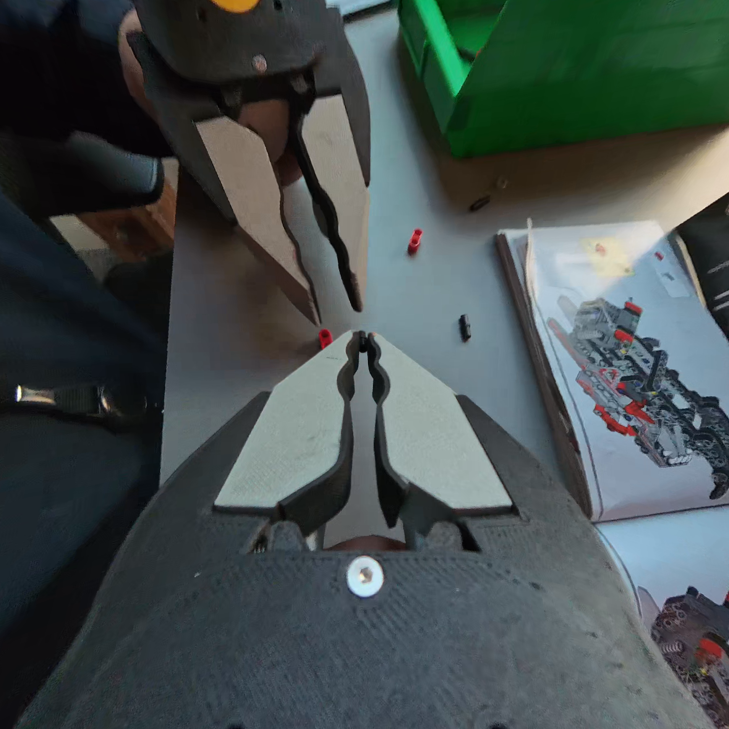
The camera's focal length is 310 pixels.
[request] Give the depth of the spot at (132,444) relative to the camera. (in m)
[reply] 0.184 m.
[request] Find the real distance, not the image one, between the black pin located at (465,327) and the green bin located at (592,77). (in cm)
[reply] 18.5 cm.
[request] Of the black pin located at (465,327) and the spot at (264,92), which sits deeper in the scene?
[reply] The black pin located at (465,327).
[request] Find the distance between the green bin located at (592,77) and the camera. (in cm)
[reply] 20.4 cm.
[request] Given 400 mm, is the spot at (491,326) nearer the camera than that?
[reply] Yes.
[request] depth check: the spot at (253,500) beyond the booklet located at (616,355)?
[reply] No.
